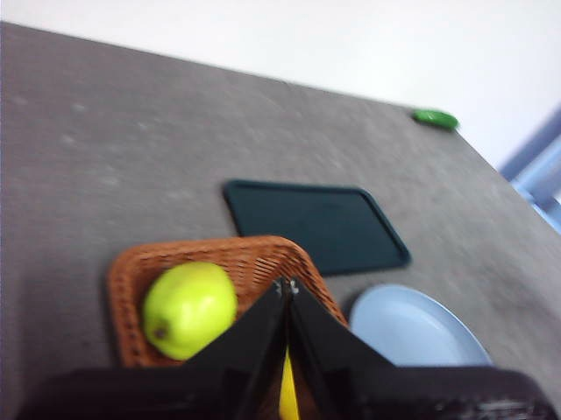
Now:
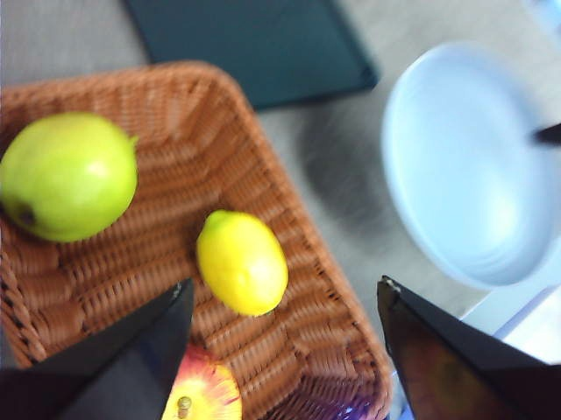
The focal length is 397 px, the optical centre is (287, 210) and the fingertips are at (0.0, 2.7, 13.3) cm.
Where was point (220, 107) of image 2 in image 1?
[294, 265]
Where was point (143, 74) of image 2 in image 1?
[239, 241]
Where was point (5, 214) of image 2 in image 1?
[144, 332]
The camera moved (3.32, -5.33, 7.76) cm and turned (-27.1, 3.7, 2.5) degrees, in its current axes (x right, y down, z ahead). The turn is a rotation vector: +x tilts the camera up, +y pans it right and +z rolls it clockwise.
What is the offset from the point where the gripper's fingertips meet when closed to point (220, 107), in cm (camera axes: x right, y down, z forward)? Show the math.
Same point in image 1: (294, 265)
Lens distortion: small
With the camera's turn undone = (294, 265) rotated by (27.1, -3.7, -2.5) degrees = (266, 72)
Parallax in x = 266 − 220 = 46 px
Pixels from centre = 266 − 287 = -21 px
Depth = (focal length × move right − pixels from centre × move ahead) ÷ parallax = (397 × 3.32 − (-21) × 7.76) ÷ 46 = (1318.04 − (-162.96)) ÷ 46 = 1481 ÷ 46 = 32.2 cm
Right of the camera = (x − centre x) × depth ÷ focal length = (220 − 287) × 32.2 ÷ 397 = -5.4 cm
Down from the camera = (y − centre y) × depth ÷ focal length = (107 − 210) × 32.2 ÷ 397 = -8.4 cm
From the fingertips = (right, down, depth) − fingertips = (-5.4, -8.4, 32.2) − (0.0, 2.7, 13.3) = (-5.4, -11.1, 18.9) cm
Between the fingers? no
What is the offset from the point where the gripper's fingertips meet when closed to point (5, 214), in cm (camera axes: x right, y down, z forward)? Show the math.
Same point in image 1: (144, 332)
Lens distortion: small
With the camera's turn undone = (144, 332) rotated by (27.1, -3.7, -2.5) degrees = (121, 147)
Parallax in x = 121 − 5 = 116 px
Pixels from centre = 121 − 287 = -166 px
Depth = (focal length × move right − pixels from centre × move ahead) ÷ parallax = (397 × 3.32 − (-166) × 7.76) ÷ 116 = (1318.04 − (-1288.16)) ÷ 116 = 2606.2 ÷ 116 = 22.5 cm
Right of the camera ≈ -15.8 cm
Down from the camera ≈ 0.2 cm
From the fingertips = (right, down, depth) − fingertips = (-15.8, 0.2, 22.5) − (0.0, 2.7, 13.3) = (-15.8, -2.5, 9.2) cm
Between the fingers? no
